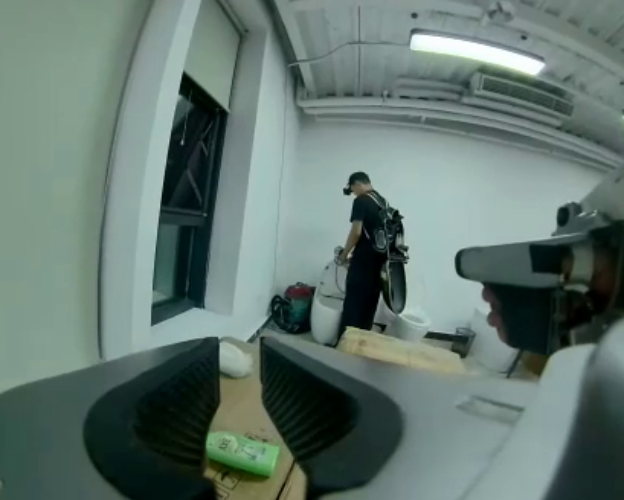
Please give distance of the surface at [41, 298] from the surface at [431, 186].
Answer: 3.46 m
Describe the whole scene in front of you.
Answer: You are in a white-walled room with exposed pipes, a lit ceiling lamp and a dark-framed window on the left. A person in dark clothes and a cap, wearing a backpack, stands near the far wall beside white toilet-like fixtures. Close to you, a green object and a white object lie on a brown cardboard-like surface near your gripper's jaws.
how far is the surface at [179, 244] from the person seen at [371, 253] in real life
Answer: 1.56 m
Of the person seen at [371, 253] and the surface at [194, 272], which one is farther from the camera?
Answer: the person seen at [371, 253]
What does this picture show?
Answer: It shows a view past dark gripper jaws into a white room where a person wearing a backpack and a cap stands by some white fixtures.
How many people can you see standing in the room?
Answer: There is one person standing in the room.
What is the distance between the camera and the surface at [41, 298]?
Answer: 0.39 m
